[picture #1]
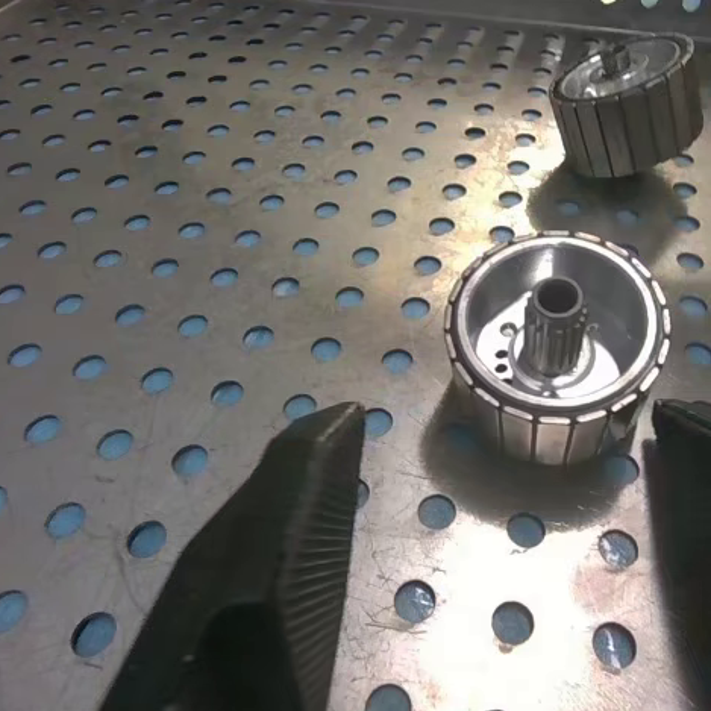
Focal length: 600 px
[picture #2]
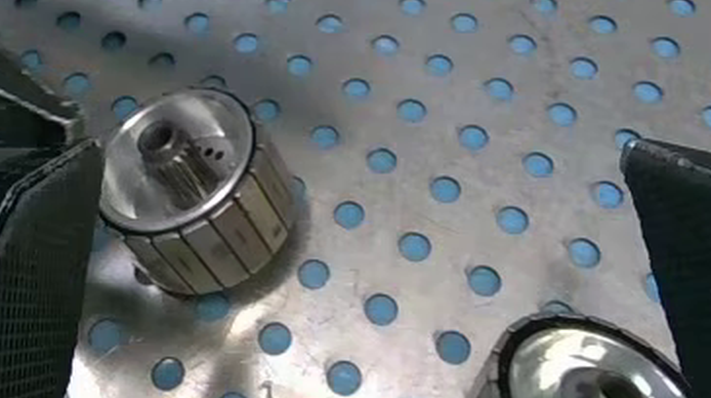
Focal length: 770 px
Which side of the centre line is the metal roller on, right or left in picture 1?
Right
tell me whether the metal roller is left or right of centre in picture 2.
Left
